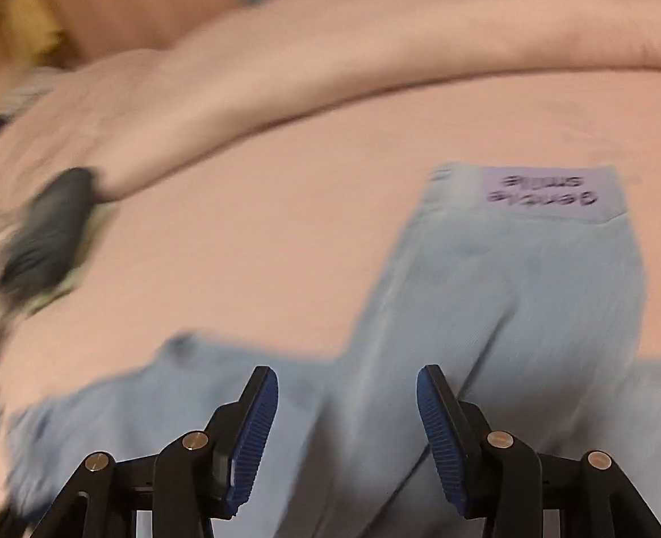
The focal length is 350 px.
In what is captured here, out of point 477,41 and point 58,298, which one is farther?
point 58,298

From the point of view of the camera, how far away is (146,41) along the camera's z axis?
909 mm

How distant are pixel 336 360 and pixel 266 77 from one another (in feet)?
0.891

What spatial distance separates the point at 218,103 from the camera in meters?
0.316

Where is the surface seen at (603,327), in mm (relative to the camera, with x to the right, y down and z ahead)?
(121, 26, 120)

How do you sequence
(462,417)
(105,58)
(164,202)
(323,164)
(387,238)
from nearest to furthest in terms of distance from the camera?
(462,417) → (387,238) → (323,164) → (164,202) → (105,58)

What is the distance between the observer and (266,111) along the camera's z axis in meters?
0.309

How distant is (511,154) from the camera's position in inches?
7.97

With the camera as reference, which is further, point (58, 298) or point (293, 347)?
point (58, 298)

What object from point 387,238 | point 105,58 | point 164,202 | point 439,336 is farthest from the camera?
point 105,58

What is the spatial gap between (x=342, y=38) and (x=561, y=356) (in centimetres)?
30.8

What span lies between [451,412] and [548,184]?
0.528ft

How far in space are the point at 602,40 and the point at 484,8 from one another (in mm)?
117

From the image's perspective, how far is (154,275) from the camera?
0.919ft

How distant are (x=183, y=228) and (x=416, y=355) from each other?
0.244 m

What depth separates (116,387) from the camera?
0.716 ft

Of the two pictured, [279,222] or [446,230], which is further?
[279,222]

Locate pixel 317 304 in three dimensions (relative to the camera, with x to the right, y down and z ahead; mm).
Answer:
(-7, 20, 193)

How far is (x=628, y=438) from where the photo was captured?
8.9 cm

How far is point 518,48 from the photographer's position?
0.747ft

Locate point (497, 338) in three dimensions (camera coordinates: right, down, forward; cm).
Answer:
(7.4, 3.0, 14.1)

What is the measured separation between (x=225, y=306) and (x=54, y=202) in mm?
426

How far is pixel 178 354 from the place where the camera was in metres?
0.213
